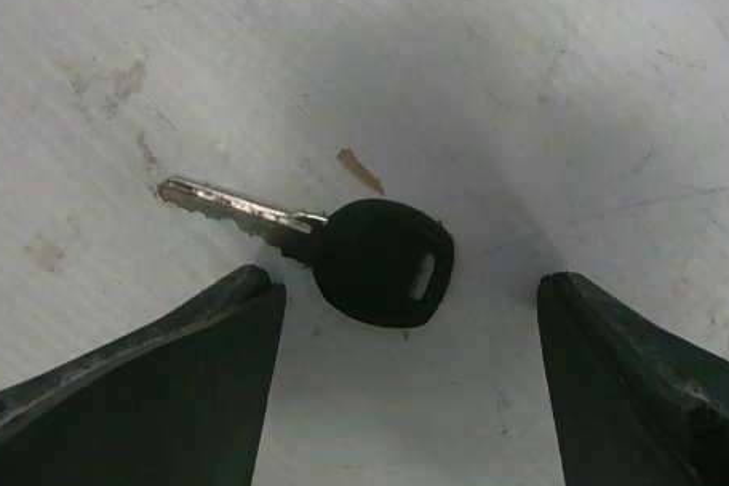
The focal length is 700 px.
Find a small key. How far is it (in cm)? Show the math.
Location: (376, 250)
Endpoints: (170, 178), (445, 288)
Span in pixels = √((445 - 170)² + (288 - 178)²) = 296 px
Physical span ≈ 6.3 cm
Distance from the camera = focal length × physical span / span in pixels = 700 × 6.3 / 296 = 14.9 cm
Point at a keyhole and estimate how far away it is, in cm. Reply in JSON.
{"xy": [427, 259], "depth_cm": 14.8}
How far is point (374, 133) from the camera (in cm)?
14.3
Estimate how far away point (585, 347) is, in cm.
10.8
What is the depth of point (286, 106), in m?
0.14
